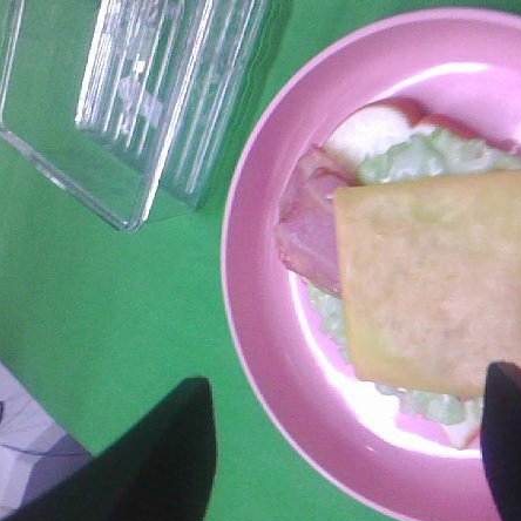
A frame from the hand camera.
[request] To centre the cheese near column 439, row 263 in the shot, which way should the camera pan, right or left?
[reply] Right.
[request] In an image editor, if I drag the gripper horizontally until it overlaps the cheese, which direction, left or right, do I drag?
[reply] Right.
